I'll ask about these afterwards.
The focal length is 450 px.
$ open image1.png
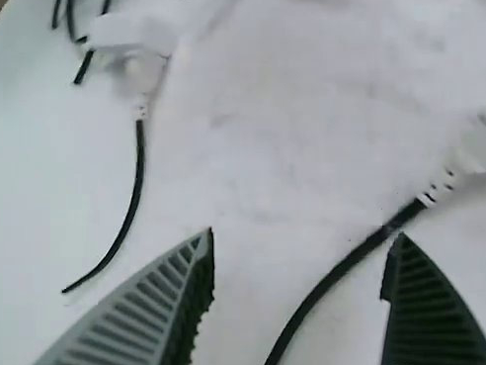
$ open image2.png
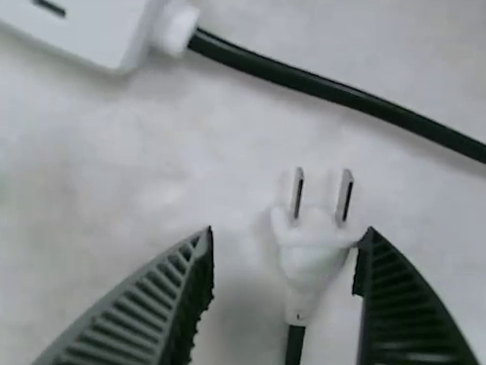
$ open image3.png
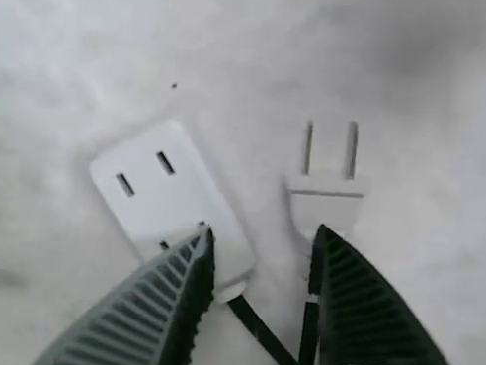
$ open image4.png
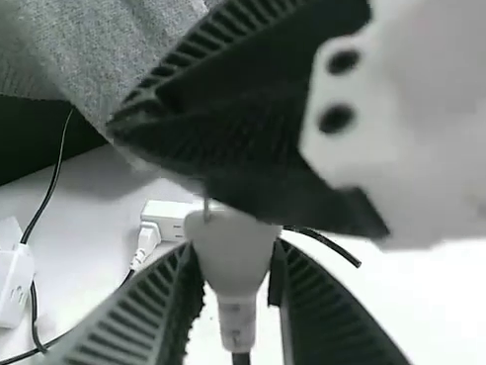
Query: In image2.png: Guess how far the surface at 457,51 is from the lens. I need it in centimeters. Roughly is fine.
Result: 11
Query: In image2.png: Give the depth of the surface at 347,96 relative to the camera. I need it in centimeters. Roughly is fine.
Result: 11
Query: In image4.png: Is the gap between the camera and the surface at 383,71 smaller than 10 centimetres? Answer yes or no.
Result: yes
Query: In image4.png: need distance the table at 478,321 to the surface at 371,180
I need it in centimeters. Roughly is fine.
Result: 26
